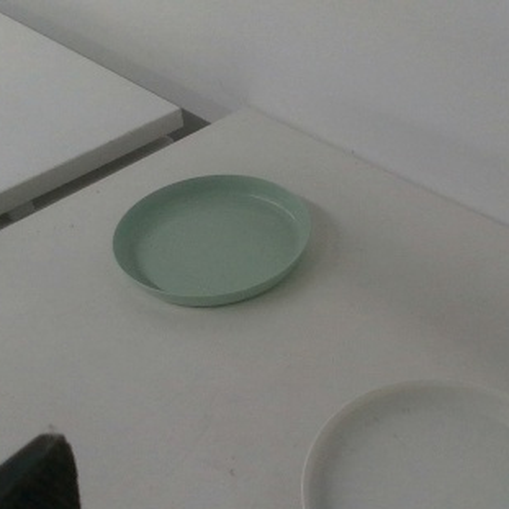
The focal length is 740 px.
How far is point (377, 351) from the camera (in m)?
0.58
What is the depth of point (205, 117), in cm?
97.2
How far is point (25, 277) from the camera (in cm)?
67.5
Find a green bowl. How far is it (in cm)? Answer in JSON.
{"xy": [210, 238], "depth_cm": 69.7}
